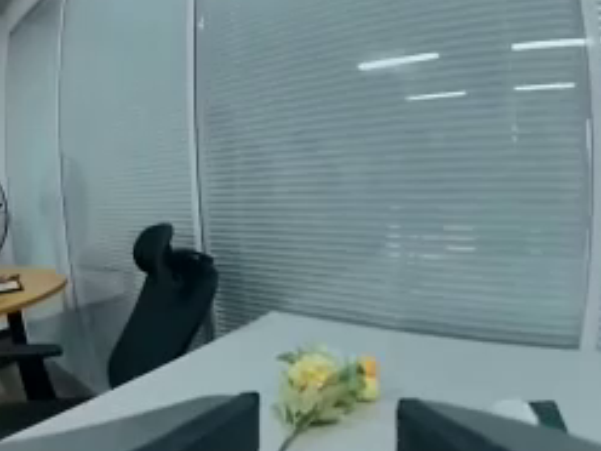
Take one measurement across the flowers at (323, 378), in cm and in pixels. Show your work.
Actual size ≈ 11.8 cm
Edges: (318, 346), (331, 423)
Size in pixels = √((331 - 318)² + (423 - 346)²) = 78 px
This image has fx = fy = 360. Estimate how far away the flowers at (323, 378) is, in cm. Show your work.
Depth = focal length · actual size / size in pixels = 360 · 11.8 / 78 = 54.5 cm
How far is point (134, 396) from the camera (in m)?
0.58
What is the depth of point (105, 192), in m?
1.42
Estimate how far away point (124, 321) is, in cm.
147.7
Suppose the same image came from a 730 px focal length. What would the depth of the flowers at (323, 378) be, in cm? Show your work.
Depth = focal length · actual size / size in pixels = 730 · 11.8 / 78 = 110.4 cm
